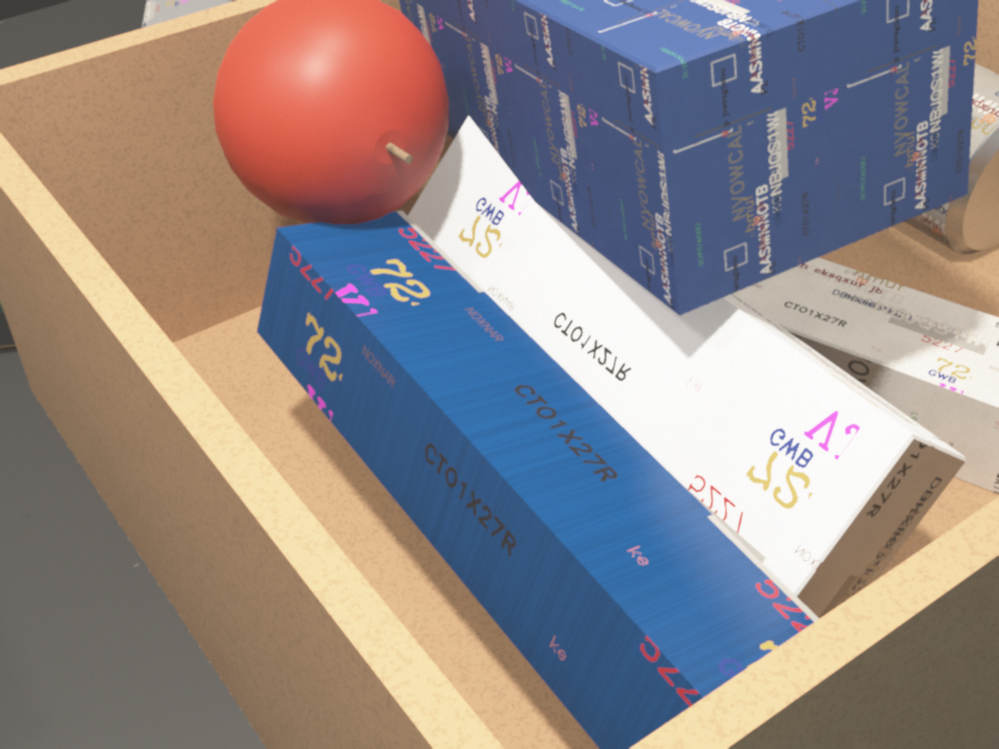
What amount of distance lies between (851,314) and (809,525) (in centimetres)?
13.3

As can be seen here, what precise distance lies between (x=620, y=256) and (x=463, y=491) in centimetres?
7.7

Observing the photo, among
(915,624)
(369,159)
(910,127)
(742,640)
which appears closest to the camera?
(915,624)

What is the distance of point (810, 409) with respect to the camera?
31.1cm

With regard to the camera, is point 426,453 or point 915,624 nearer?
point 915,624

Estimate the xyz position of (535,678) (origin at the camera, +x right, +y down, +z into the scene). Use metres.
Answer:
(0.010, 0.086, 0.353)

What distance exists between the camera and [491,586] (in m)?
0.316

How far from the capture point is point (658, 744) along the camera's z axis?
205 millimetres

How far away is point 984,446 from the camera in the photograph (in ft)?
1.297

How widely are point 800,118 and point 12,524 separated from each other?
0.273 m

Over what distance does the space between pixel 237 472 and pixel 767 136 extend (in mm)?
150

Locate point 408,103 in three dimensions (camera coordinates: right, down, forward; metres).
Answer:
(-0.026, -0.077, 0.356)

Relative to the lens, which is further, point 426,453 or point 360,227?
point 360,227

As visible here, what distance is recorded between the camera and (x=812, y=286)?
1.408ft

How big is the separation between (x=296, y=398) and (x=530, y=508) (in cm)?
16.6

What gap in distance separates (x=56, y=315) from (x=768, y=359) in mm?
192

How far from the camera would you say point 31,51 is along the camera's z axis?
64.6 cm

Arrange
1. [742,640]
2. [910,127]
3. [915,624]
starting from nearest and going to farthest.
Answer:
[915,624] < [742,640] < [910,127]

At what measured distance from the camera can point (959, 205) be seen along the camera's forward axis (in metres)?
0.467

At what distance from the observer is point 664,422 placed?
0.336m

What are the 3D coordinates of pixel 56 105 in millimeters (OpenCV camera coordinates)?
(-137, -83, 387)

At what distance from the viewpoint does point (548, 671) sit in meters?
0.305

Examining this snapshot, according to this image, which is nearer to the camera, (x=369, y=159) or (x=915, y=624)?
(x=915, y=624)
